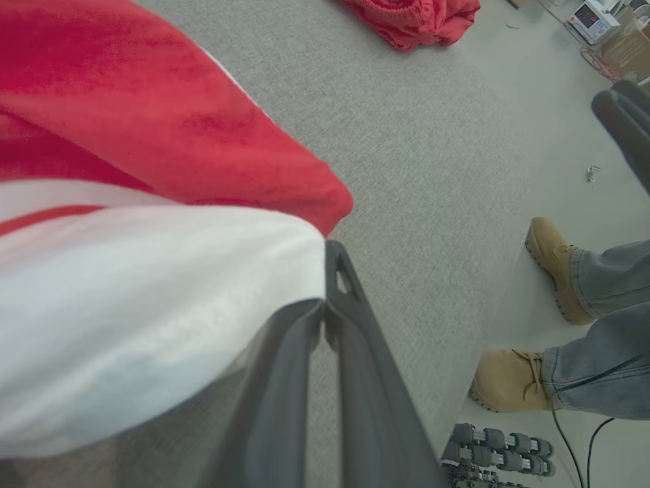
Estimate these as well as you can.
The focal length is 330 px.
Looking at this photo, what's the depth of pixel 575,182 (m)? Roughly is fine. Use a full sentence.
The estimated depth of pixel 575,182 from the camera is 1.20 meters.
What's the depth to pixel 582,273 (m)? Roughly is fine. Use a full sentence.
Pixel 582,273 has a depth from the camera of 0.76 meters.
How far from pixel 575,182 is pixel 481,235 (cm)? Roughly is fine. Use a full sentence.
The actual distance between pixel 481,235 and pixel 575,182 is close to 125 centimeters.
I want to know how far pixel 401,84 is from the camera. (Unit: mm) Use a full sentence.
The camera sees pixel 401,84 at a depth of 270 millimeters.
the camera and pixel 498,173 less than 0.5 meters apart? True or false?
True
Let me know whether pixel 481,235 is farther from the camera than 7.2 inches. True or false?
True
